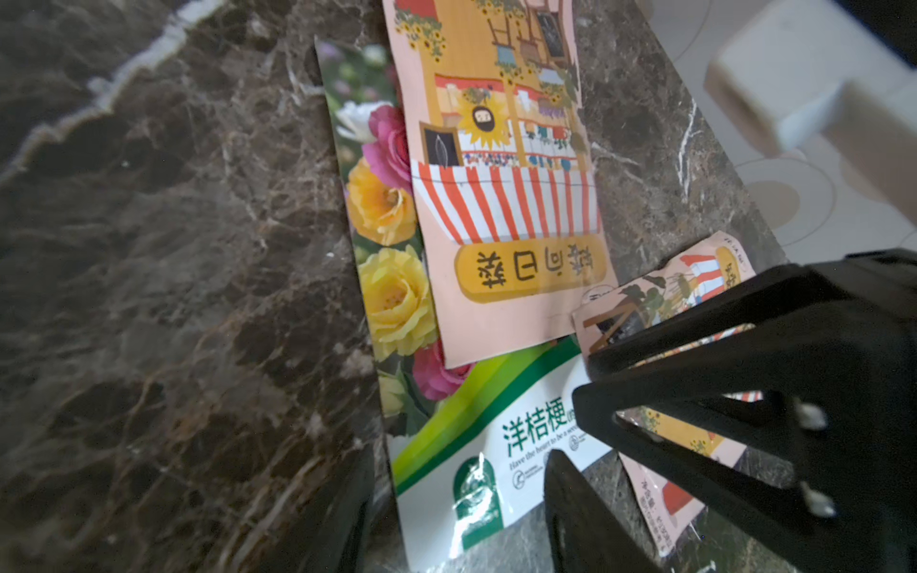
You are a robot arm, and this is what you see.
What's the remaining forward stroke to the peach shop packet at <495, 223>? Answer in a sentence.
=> Along the gripper's pointing direction, the peach shop packet at <495, 223> lies ahead of the fingertips by 0.072 m.
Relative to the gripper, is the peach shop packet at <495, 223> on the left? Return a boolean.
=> False
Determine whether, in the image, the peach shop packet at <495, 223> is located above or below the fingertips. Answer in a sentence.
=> In the image, the peach shop packet at <495, 223> is above the fingertips.
